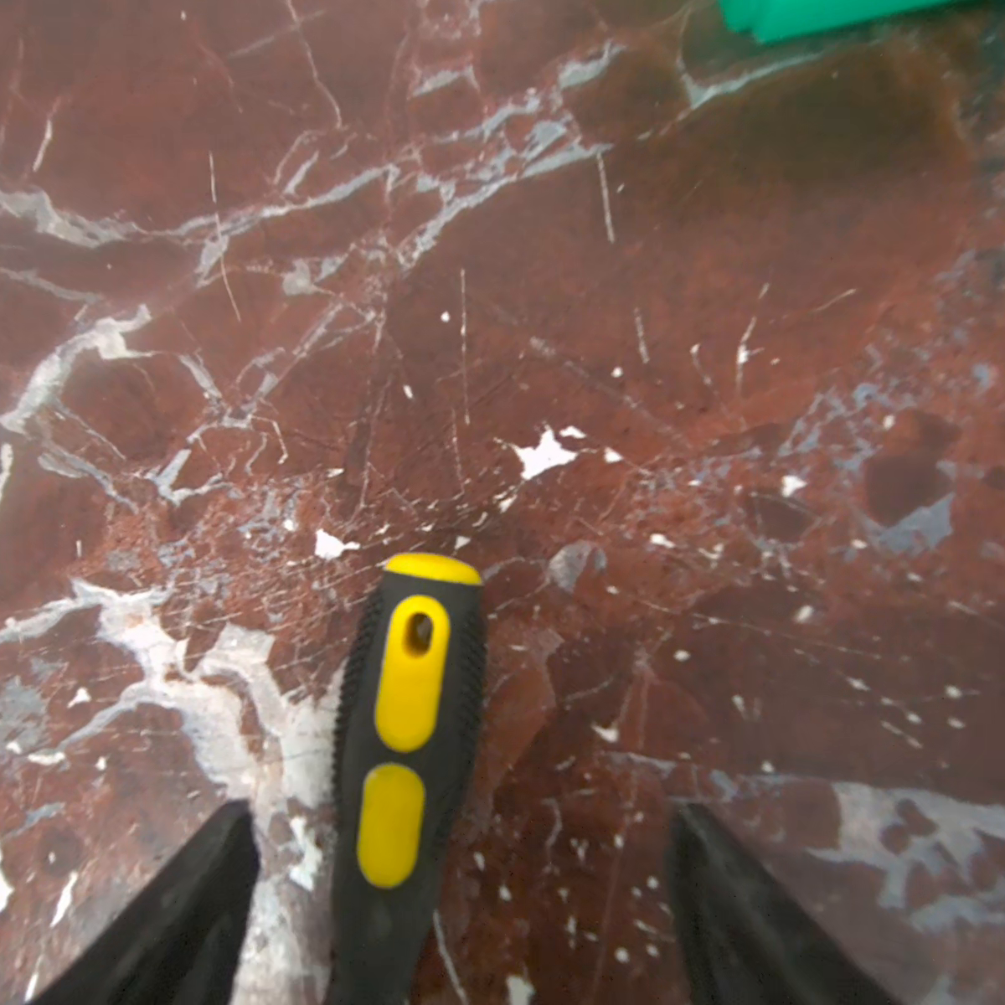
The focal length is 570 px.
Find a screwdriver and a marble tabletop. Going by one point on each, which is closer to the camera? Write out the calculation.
Screwdriver: at (409, 721), depth: about 9.3 cm
Marble tabletop: at (18, 347), depth: about 13.6 cm
Comparison: 9.3 < 13.6
Closer to the camera: screwdriver
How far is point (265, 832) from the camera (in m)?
0.114
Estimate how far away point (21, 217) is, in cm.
14.2
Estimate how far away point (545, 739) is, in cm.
11.4
